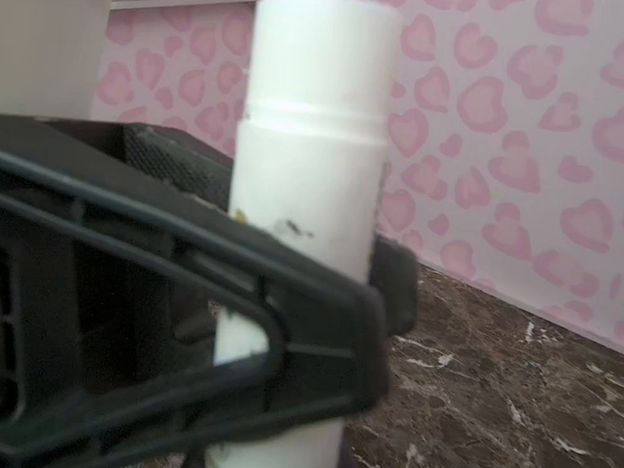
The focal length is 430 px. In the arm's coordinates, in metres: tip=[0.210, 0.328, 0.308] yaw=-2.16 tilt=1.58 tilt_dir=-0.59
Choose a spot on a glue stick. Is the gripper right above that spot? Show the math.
Glue stick: at (309, 169)
Spot straight below the gripper: (258, 425)
Error right in the image: about 0.011 m
Error up in the image: about -0.006 m (measured in the arm's xy plane; from this camera angle, the point appears above the landing spot)
Image right, in the arm's axes = (cos(yaw), sin(yaw)) = (cos(-2.16), sin(-2.16)) = (-0.556, -0.831)
Image up, in the arm's axes = (-sin(yaw), cos(yaw)) = (0.831, -0.556)
Move = error right * image right + error up * image up = 0.011 * (-0.556, -0.831) + (-0.006) * (0.831, -0.556) = (-0.011, -0.006) m
Target = tip + move = (0.210, 0.328) + (-0.011, -0.006) = (0.199, 0.322) m
Distance to move = sqrt((-0.011)^2 + (-0.006)^2) = 0.013 m
Lined up (within 0.02 m)? 0.013 < 0.02, so yes
